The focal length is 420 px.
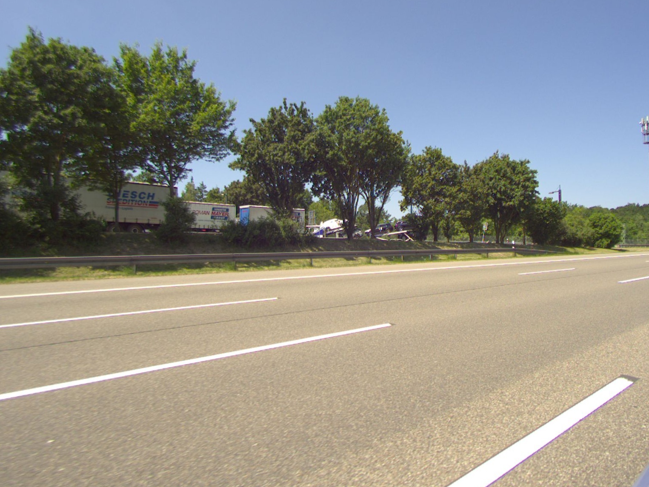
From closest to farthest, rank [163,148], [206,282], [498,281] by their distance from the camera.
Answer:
[206,282] → [498,281] → [163,148]

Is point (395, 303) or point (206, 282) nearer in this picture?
point (395, 303)

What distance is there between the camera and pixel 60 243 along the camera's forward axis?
813 inches

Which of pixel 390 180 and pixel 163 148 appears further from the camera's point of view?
pixel 390 180

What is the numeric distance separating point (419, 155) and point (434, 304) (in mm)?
34513

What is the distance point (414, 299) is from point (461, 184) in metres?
33.6

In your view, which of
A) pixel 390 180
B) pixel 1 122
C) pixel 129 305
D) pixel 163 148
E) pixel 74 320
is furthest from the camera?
pixel 390 180

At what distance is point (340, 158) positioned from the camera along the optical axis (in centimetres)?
2963

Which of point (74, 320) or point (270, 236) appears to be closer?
point (74, 320)

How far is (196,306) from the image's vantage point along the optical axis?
887 cm

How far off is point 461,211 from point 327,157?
16.3 metres

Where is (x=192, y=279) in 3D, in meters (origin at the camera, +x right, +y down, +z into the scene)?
(-4.39, 1.15, 14.20)

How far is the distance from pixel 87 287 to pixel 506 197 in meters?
40.2

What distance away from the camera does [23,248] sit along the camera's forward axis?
19.6 metres

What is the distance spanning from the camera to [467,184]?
133 feet

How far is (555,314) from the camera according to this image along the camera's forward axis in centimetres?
815

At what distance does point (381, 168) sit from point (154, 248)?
1702 centimetres

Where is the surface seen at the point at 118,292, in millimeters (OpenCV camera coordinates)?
(-5265, 1194, 11003)

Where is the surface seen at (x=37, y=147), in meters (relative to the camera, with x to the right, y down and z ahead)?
(-12.73, -4.11, 19.17)

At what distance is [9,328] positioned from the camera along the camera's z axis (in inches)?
268

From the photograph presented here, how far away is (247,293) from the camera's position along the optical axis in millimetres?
10900

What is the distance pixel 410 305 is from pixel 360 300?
122 centimetres

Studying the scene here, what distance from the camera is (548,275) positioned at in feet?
54.1
